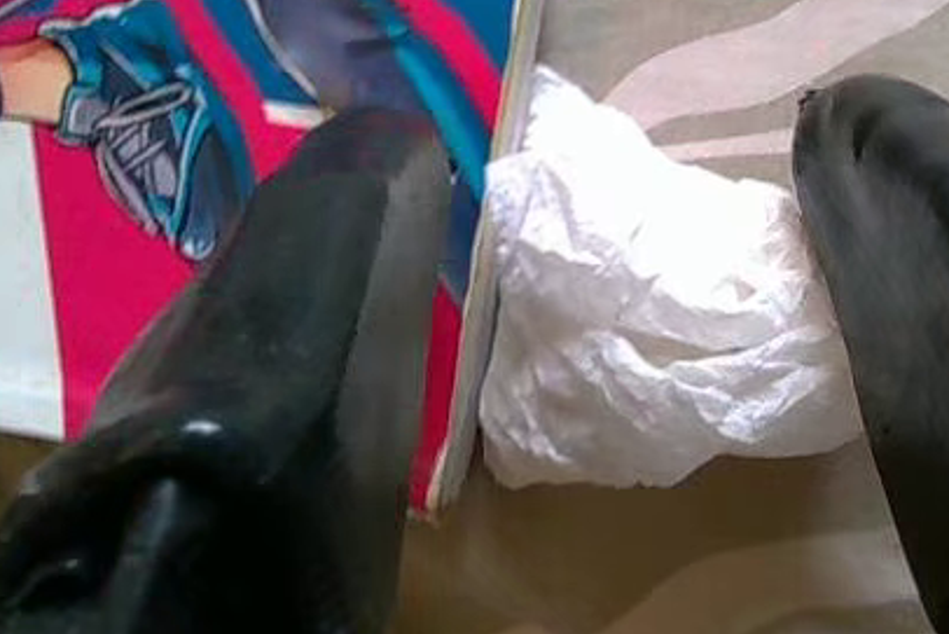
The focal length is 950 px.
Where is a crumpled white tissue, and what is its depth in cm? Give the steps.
Position in the image: (657, 295)
Edge pixels: (499, 277), (816, 277)
Span in pixels = 816 - 499 = 317 px
Real span ≈ 3.6 cm
Distance from the camera = focal length · real span / span in pixels = 950 · 3.6 / 317 = 10.8 cm
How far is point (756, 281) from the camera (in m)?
0.103
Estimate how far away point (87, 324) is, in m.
0.129
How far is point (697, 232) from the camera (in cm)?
10.8
